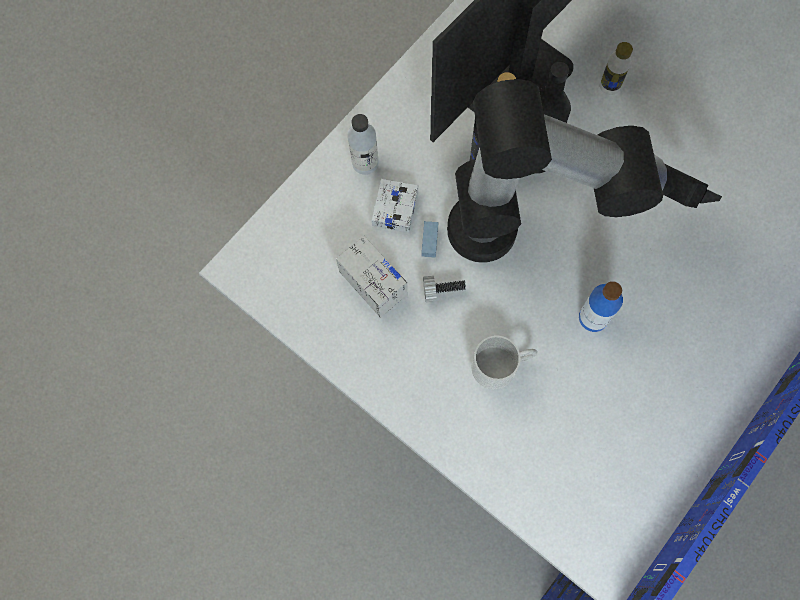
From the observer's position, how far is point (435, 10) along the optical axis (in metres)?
2.782

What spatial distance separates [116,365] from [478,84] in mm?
1443

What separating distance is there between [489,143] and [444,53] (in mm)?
213

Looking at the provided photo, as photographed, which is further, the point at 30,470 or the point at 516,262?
the point at 30,470

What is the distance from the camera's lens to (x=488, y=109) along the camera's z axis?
3.958 feet

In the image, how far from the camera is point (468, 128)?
5.470ft

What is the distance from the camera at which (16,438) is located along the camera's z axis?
2371 mm

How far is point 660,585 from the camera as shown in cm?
126.5

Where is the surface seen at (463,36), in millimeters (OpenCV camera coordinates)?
(102, -422, 1333)

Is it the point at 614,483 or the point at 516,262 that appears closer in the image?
the point at 614,483

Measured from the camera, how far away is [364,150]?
1547 mm

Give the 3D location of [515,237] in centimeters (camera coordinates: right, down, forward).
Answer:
(21.7, -11.7, 155.9)

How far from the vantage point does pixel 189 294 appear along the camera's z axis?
2.492 metres

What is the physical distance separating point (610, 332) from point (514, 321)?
177 mm

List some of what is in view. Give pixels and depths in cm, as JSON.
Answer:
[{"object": "box", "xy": [372, 276], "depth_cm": 149.5}, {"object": "bottle", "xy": [601, 306], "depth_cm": 141.7}]

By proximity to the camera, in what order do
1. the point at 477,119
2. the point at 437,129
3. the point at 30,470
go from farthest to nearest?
the point at 30,470 → the point at 437,129 → the point at 477,119

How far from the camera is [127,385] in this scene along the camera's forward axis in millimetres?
2411

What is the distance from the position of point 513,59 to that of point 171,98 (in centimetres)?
148.3
